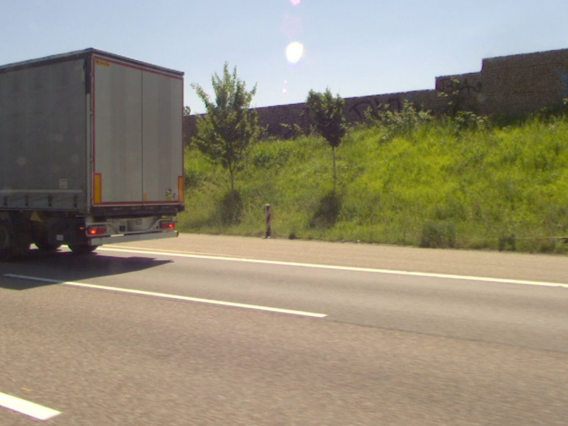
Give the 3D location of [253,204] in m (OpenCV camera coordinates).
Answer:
(-1.30, -0.36, 24.21)

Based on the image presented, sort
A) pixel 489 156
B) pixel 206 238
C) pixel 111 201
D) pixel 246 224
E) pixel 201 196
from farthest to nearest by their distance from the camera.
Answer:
pixel 201 196, pixel 246 224, pixel 489 156, pixel 206 238, pixel 111 201

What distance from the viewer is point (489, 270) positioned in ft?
36.0

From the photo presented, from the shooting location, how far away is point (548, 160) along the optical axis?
62.8 feet

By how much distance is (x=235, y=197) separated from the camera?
25.1 m

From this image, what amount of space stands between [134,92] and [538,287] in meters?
7.87

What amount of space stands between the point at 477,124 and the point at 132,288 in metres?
18.3

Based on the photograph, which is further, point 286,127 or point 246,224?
point 286,127

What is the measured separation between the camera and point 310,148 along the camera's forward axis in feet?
87.4

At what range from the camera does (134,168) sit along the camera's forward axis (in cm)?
1102

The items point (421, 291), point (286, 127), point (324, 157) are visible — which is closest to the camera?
point (421, 291)

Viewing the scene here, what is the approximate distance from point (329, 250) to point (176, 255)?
3.86m

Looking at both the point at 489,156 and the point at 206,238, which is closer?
the point at 206,238

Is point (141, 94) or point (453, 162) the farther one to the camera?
point (453, 162)

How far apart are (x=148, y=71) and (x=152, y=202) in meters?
2.52

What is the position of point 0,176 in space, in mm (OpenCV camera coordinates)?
(-5888, -728, 11713)

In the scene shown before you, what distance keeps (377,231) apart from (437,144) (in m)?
5.91

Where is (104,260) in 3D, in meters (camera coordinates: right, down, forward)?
(-3.81, 0.97, 12.15)

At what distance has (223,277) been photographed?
9.91 m

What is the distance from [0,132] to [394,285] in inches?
332

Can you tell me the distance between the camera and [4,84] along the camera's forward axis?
11.6 m

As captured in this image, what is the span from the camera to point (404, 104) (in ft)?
85.1

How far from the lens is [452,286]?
926 cm
